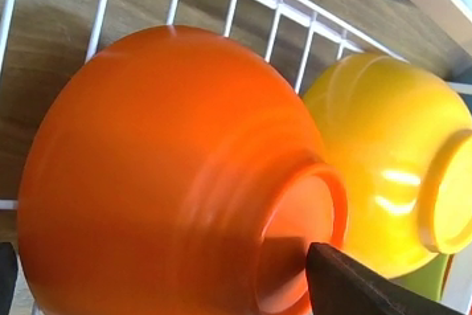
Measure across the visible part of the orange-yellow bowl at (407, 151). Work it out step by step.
Actual size ~ 9.0 cm
Edge pixels: (381, 56), (434, 254)
Apparent size = sqrt((434 - 381)**2 + (254 - 56)**2) = 205 px
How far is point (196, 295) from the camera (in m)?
0.127
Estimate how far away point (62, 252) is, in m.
0.130
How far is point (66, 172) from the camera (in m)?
0.129
